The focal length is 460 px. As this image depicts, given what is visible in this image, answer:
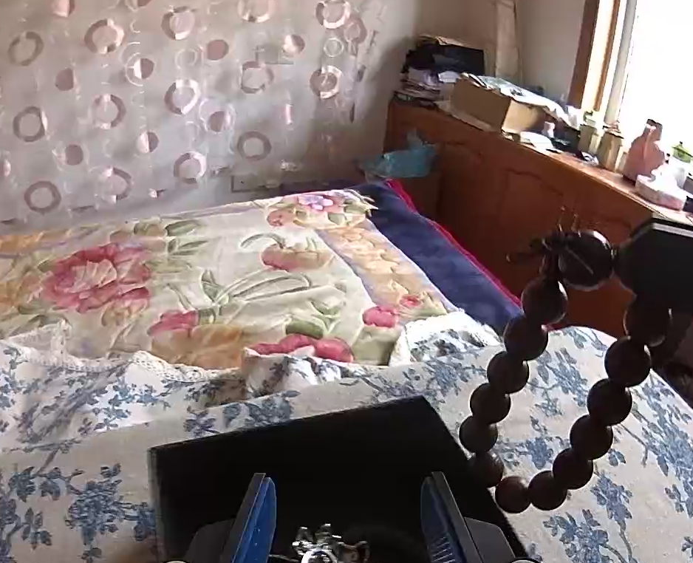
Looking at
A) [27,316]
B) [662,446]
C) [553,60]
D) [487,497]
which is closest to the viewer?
[487,497]

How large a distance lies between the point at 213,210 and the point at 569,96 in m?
1.50

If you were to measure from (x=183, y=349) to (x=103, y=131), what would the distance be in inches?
53.68

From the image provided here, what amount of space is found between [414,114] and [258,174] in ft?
2.46

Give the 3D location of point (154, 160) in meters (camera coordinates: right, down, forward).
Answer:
(-0.803, -0.542, 1.771)

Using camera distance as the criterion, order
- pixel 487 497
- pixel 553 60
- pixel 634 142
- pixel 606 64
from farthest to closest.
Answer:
pixel 553 60
pixel 606 64
pixel 634 142
pixel 487 497

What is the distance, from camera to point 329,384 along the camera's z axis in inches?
11.28

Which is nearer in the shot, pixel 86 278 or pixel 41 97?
pixel 86 278

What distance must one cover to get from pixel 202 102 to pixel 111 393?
152.9 centimetres

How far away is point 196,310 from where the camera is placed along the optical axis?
835 mm

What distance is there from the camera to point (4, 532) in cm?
16.1

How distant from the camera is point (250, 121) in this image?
187.7cm

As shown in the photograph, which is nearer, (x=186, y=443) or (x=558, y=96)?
(x=186, y=443)

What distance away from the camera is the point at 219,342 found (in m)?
0.74

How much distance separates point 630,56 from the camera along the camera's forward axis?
58.20 inches

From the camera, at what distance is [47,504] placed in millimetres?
182

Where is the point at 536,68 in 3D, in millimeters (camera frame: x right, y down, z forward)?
(837, -1011, 1789)

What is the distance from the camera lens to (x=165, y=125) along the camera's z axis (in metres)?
1.73

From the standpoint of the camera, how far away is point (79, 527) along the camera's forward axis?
0.576 feet

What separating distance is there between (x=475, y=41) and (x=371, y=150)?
772mm

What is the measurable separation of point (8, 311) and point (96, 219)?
1.07m

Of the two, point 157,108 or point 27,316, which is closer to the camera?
point 27,316

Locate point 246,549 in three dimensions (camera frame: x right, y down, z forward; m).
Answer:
(-0.021, 0.053, 0.079)
